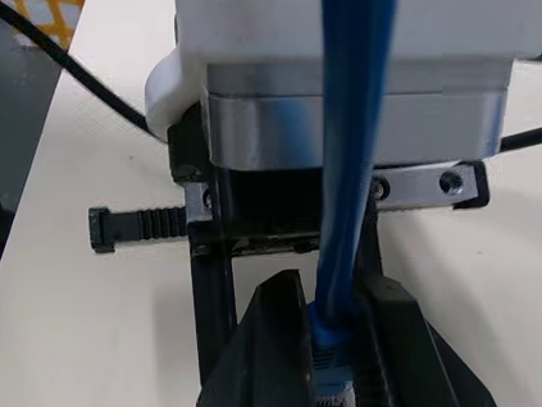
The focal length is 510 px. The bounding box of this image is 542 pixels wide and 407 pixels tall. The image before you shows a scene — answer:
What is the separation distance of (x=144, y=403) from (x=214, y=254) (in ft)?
0.213

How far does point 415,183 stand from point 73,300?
124mm

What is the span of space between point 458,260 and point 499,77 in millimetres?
120

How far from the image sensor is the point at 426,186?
0.399 ft

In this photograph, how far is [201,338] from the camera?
114mm

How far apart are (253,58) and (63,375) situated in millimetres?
130

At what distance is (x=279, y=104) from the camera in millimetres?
77

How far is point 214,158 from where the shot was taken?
85mm

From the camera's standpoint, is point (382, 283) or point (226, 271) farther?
point (226, 271)

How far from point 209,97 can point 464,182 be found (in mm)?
72

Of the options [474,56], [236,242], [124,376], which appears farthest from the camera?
[124,376]

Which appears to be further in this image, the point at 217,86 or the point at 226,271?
the point at 226,271

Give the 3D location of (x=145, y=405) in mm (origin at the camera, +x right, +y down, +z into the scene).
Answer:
(-38, 62, 150)

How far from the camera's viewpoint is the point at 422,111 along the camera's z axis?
7.9cm

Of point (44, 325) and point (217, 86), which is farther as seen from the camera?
point (44, 325)

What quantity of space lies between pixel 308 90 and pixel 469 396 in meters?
0.048

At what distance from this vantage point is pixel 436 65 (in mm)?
76

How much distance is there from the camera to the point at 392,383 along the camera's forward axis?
0.063 m

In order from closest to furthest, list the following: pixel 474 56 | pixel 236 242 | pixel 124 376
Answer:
pixel 474 56
pixel 236 242
pixel 124 376

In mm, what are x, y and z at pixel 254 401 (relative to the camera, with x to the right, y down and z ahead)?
(-2, 25, 62)

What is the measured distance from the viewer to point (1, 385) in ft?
0.511

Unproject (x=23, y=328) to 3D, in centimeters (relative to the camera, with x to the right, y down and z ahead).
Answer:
(-8.5, 4.3, 17.0)

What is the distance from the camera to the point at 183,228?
0.432 feet
